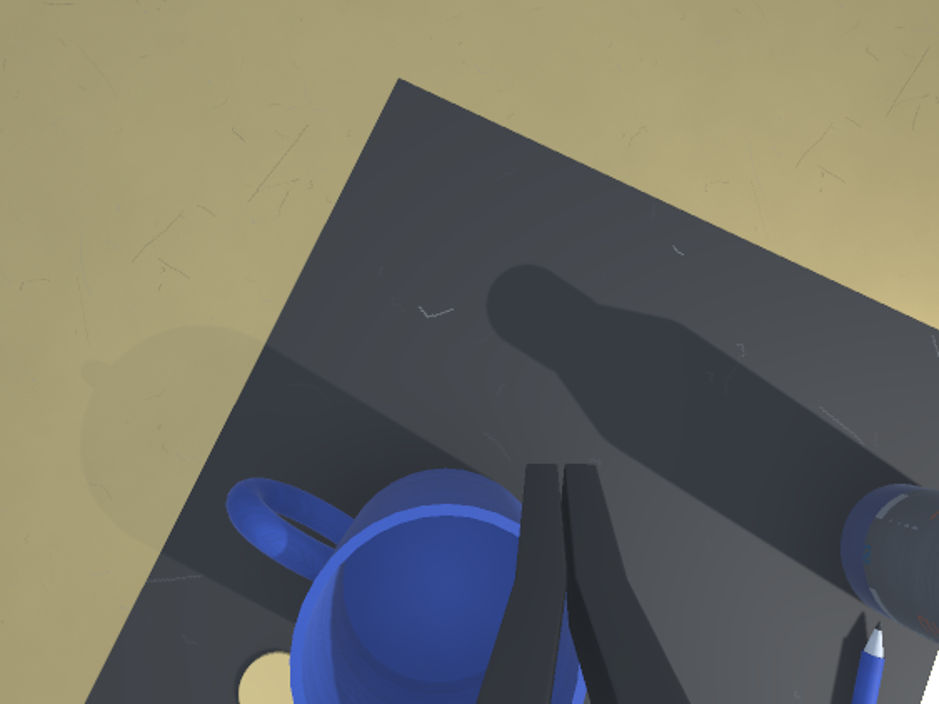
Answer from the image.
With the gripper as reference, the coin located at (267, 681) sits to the left.
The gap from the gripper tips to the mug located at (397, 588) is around 17 centimeters.
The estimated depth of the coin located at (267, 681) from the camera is 25 centimeters.
